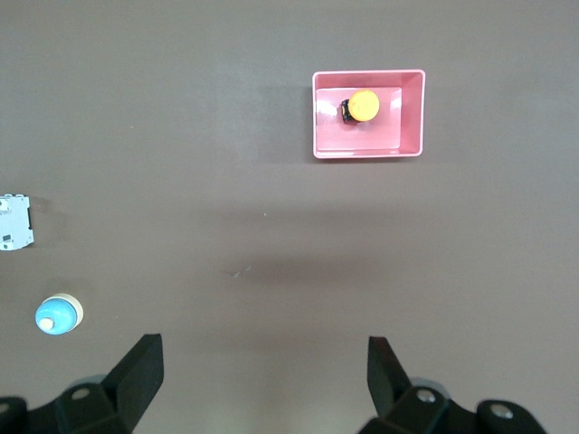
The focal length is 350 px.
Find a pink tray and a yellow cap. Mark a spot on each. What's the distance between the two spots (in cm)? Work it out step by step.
Pink tray: at (393, 135), depth ≈ 52.1 cm
Yellow cap: at (365, 103), depth ≈ 43.6 cm
Difference in the image plane ≈ 6.3 cm
Depth difference = 52.1 - 43.6 = 8.5 cm
Straight-line distance = sqrt(difference in the image plane^2 + depth difference^2) = sqrt(6.3^2 + 8.5^2) = 10.6 cm
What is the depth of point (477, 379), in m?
0.602
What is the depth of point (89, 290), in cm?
56.4
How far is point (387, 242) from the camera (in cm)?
55.4
